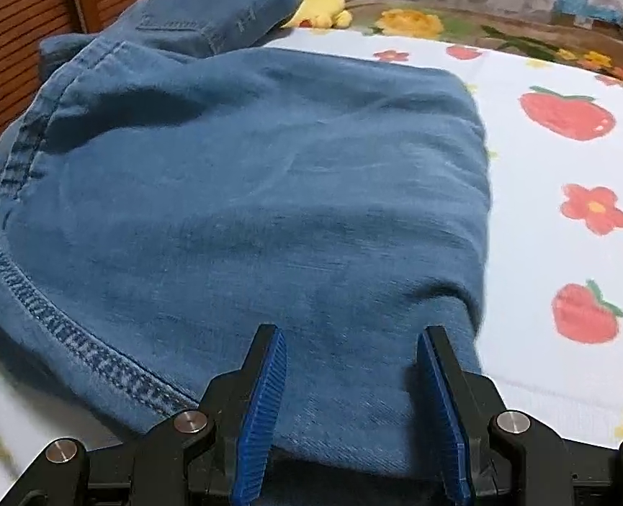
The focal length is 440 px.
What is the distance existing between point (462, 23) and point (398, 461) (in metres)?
1.40

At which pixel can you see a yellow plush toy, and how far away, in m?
(323,1), 1.108 m

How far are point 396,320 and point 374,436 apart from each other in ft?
0.12

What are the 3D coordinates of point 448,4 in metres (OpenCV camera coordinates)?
(0.631, -1.170, 1.831)

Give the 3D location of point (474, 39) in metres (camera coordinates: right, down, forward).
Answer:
(0.455, -0.603, 1.115)

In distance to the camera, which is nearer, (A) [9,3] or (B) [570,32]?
(A) [9,3]

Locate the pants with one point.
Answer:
(247, 196)

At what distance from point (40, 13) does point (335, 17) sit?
0.79m

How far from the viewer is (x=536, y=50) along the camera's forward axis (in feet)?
3.46

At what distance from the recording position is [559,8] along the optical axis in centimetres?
149.8

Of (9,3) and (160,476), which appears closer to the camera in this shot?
(160,476)

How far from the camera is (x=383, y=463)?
0.11m

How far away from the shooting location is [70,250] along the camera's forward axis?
0.609 ft

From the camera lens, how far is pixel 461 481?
0.224ft

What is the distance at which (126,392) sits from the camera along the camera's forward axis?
0.14 meters

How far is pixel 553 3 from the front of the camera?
1.55 meters

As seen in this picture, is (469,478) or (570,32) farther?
(570,32)

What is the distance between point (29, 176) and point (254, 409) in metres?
0.22

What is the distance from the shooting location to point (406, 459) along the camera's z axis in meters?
0.11
